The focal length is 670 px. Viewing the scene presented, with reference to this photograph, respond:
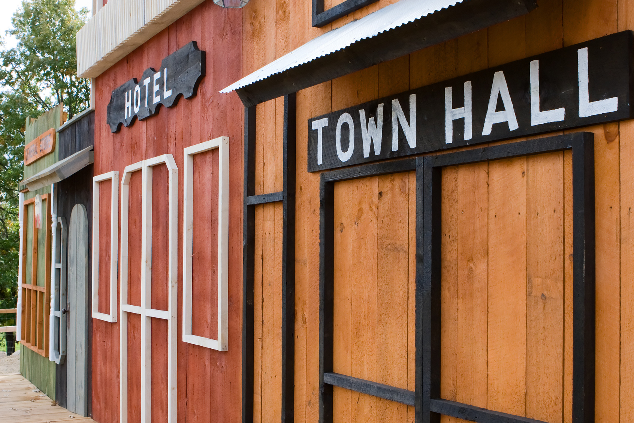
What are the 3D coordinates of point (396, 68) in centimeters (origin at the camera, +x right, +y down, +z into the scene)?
(37, -67, 314)

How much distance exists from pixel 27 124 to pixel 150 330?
6191 mm

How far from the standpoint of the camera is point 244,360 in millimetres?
4229

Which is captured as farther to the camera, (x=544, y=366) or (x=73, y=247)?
(x=73, y=247)

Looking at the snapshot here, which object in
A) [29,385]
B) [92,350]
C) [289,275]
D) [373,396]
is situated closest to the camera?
[373,396]

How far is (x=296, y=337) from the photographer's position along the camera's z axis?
381cm

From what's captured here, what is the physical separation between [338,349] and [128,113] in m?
3.92

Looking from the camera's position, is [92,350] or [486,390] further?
[92,350]

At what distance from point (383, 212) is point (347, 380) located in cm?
87

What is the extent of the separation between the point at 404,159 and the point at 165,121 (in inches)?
124

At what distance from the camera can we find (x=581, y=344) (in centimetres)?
223

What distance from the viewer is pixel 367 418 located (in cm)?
325

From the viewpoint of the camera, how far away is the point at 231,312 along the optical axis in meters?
4.51

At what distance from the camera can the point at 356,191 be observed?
3.39m

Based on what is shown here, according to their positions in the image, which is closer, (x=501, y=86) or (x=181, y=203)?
(x=501, y=86)

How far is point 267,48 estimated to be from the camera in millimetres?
4246

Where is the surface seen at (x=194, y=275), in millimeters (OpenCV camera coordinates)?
(-925, 485, 5043)

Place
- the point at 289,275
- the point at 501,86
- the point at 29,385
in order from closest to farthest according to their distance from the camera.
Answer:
the point at 501,86
the point at 289,275
the point at 29,385

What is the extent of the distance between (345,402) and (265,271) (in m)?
1.07

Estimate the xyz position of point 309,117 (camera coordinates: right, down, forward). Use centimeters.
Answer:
(-4, -53, 376)

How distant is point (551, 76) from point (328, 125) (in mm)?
1403

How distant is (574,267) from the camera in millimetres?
2272

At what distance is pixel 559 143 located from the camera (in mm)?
2345
